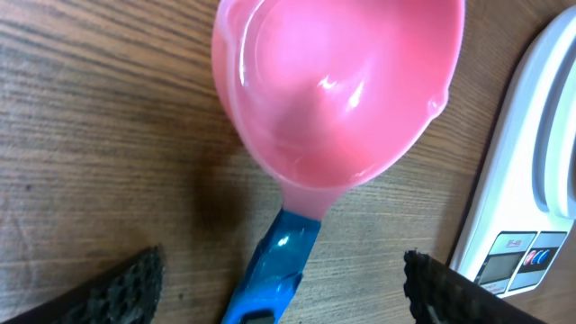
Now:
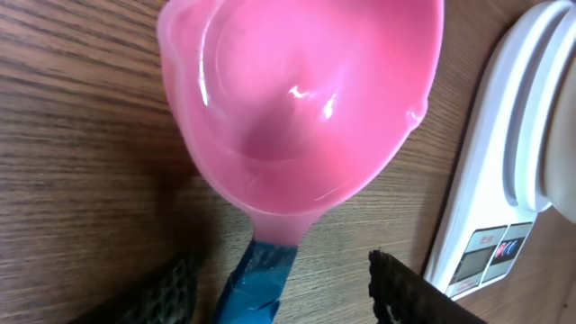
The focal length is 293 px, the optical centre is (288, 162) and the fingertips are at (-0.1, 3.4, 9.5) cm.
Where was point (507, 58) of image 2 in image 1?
[538, 58]
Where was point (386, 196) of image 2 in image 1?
[408, 191]
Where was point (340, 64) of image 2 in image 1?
[365, 59]
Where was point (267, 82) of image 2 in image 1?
[299, 73]
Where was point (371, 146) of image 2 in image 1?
[392, 133]
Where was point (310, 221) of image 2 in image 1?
[335, 198]
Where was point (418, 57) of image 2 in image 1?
[439, 52]
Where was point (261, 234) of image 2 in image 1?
[290, 205]
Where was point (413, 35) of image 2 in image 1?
[435, 33]
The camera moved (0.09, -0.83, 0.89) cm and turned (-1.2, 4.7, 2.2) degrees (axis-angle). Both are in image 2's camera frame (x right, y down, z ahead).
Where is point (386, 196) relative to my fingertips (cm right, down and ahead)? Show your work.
Same point in image 1: (408, 191)
Lens distortion: small
Corrected for the turn = (408, 191) rotated by (1.2, -4.7, -2.2) degrees = (381, 180)
Shift in y = 180 - 196 = -16 px
Pixels from centre = 180 - 162 = 18 px
Depth = (focal length * move down - pixels from centre * move ahead) / shift = (293 * (-0.83) - 18 * 0.89) / (-16) = (-243.19 - 16.02) / (-16) = -259.21 / (-16) = 16.2 cm
Right of the camera = (x - centre x) * depth / focal length = (386 - 288) * 16.2 / 293 = 5.4 cm
Down from the camera = (y - centre y) * depth / focal length = (196 - 162) * 16.2 / 293 = 1.9 cm
From the fingertips = (right, down, depth) - fingertips = (5.4, 1.9, 16.2) - (-0.1, 3.4, 9.5) = (5.5, -1.5, 6.7) cm
If I closed now, would that point be between the fingertips? no
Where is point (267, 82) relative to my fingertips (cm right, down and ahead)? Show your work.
Same point in image 1: (299, 73)
Lens distortion: small
Corrected for the turn = (299, 73) rotated by (1.2, -4.7, -2.2) degrees = (271, 66)
Shift in y = 66 - 82 = -16 px
Pixels from centre = 66 - 162 = -96 px
Depth = (focal length * move down - pixels from centre * move ahead) / shift = (293 * (-0.83) - (-96) * 0.89) / (-16) = (-243.19 - (-85.44)) / (-16) = -157.75 / (-16) = 9.9 cm
Right of the camera = (x - centre x) * depth / focal length = (267 - 288) * 9.9 / 293 = -0.7 cm
Down from the camera = (y - centre y) * depth / focal length = (82 - 162) * 9.9 / 293 = -2.7 cm
From the fingertips = (right, down, depth) - fingertips = (-0.7, -2.7, 9.9) - (-0.1, 3.4, 9.5) = (-0.6, -6.1, 0.4) cm
If I closed now, would that point be between the fingertips? no
